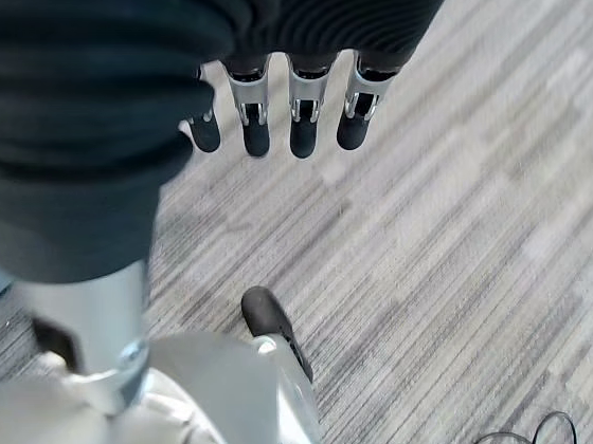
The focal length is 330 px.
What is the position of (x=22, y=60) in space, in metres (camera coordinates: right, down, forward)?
(-0.036, -0.021, 0.043)

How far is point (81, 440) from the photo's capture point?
12.8 cm

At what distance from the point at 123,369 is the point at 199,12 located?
0.422 ft

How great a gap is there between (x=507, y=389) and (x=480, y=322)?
0.378 feet

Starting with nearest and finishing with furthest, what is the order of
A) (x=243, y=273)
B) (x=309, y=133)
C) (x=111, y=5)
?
1. (x=111, y=5)
2. (x=309, y=133)
3. (x=243, y=273)

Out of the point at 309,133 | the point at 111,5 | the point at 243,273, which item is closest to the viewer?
the point at 111,5

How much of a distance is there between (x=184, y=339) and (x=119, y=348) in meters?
0.110

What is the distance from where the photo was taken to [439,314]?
606 mm

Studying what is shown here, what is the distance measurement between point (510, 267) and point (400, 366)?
270 mm

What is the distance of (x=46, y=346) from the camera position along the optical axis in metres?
0.106

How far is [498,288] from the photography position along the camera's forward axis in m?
0.622

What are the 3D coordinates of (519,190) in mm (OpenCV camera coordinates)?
(421, -59, 666)

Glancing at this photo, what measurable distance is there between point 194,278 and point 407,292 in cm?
38.2

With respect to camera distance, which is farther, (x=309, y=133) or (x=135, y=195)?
(x=309, y=133)

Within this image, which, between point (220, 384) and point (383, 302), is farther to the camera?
point (383, 302)

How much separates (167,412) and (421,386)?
53.8 centimetres

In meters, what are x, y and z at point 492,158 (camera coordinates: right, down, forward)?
(0.379, -0.124, 0.679)

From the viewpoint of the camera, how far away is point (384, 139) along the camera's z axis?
673 millimetres

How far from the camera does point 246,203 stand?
0.624 metres

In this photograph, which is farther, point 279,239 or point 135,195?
point 279,239

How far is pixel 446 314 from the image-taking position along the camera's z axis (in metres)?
0.606

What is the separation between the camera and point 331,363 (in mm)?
576

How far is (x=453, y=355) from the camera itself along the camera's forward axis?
592mm
